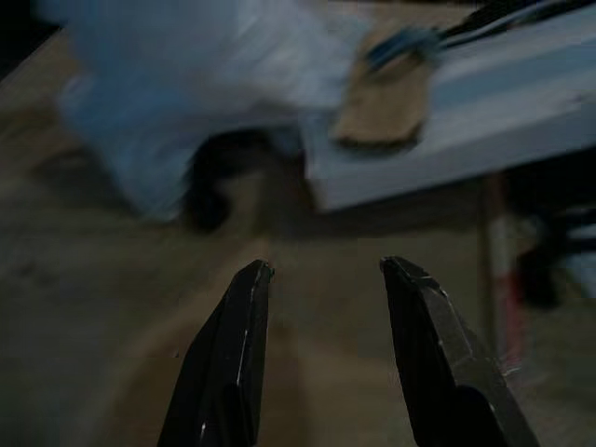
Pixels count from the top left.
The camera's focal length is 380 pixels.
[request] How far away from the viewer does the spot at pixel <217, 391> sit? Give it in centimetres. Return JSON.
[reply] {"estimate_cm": 6.4}
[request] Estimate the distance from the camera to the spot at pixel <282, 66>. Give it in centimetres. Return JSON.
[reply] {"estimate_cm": 15.2}
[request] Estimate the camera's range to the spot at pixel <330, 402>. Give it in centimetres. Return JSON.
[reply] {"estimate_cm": 12.3}
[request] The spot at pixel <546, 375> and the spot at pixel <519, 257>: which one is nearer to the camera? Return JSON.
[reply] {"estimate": "spot at pixel <546, 375>"}
